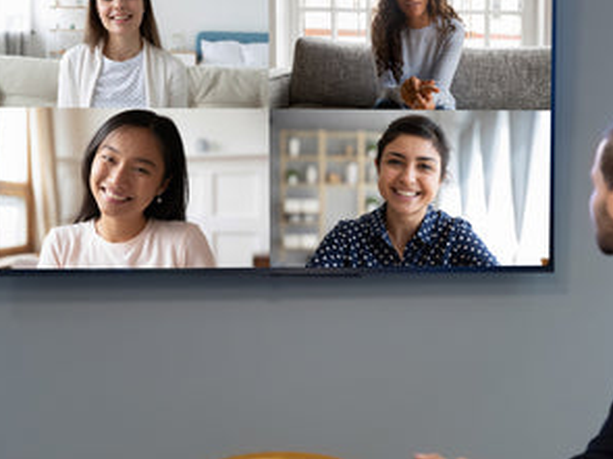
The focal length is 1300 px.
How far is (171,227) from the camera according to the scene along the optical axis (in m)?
4.20

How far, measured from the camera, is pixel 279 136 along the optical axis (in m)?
4.20

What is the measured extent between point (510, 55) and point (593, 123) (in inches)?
14.7

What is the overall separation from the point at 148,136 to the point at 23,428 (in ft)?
3.46

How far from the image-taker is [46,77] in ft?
13.7

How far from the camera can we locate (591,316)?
437cm

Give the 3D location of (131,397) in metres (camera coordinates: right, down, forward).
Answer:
(-0.58, 0.56, 4.29)

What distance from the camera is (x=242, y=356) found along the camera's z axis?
4.31 m

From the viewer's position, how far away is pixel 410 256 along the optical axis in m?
4.27

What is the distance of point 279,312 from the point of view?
4.31m

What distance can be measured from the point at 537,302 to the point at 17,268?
5.61ft

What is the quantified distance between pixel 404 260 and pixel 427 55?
0.67 meters

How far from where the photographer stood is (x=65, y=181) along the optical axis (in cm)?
415

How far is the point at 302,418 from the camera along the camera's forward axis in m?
4.32

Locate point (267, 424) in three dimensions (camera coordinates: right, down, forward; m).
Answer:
(-0.13, 0.65, 4.31)

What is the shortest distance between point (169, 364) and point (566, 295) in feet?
4.37

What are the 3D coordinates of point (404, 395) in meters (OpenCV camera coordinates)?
(0.32, 0.55, 4.34)

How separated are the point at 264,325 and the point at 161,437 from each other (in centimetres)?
51
